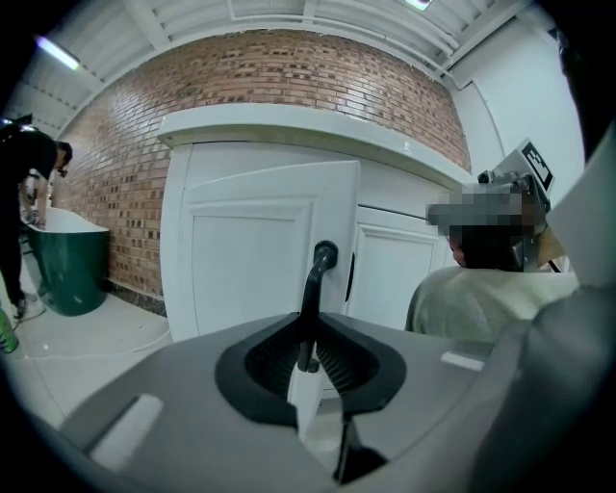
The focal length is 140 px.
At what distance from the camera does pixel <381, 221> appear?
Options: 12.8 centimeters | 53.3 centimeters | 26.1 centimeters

26.1 centimeters

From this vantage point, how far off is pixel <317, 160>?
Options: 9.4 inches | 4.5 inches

9.4 inches

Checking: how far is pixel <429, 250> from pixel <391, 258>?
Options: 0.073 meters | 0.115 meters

0.115 meters

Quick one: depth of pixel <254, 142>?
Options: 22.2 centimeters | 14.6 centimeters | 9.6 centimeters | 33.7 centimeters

22.2 centimeters

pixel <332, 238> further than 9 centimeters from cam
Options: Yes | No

Yes

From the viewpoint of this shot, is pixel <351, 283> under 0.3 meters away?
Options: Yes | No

Yes

